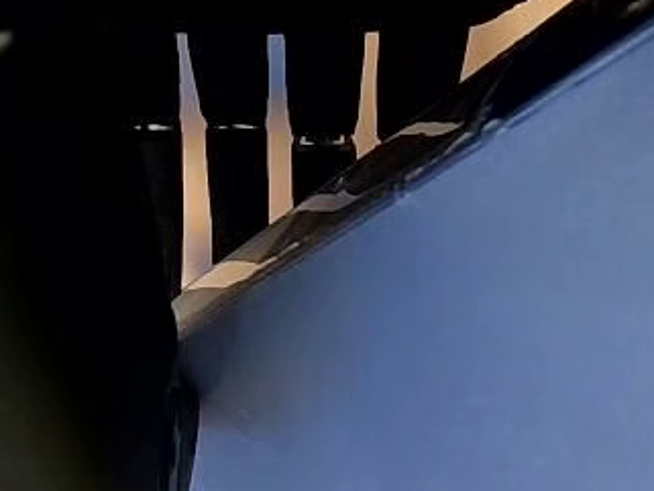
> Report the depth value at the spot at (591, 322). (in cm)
7.2 cm.
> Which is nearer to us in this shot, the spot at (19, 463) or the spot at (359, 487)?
The nearer one is the spot at (19, 463).
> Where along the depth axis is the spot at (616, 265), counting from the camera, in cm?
About 6.9 cm from the camera.
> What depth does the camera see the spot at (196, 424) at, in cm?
About 9.9 cm.
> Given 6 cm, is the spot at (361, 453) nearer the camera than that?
No
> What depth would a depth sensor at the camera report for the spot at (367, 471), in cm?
Maybe 9.0 cm.
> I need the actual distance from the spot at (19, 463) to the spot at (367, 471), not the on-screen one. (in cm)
Somewhere around 4.6 cm.
